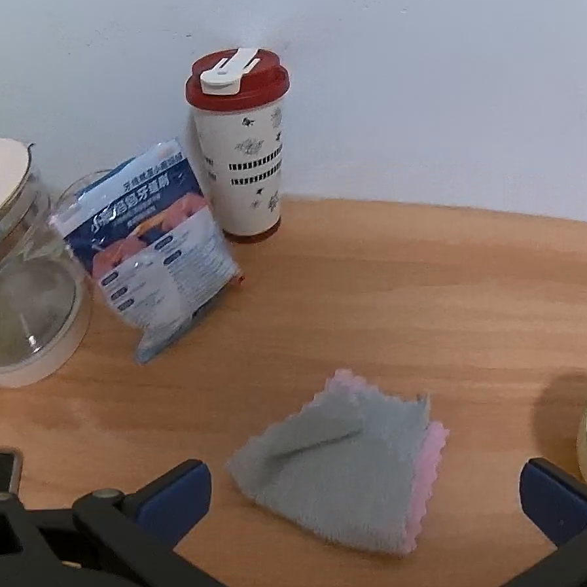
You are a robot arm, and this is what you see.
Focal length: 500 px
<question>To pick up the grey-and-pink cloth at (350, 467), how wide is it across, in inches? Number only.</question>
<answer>5</answer>
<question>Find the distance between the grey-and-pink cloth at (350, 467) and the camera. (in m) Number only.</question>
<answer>0.33</answer>
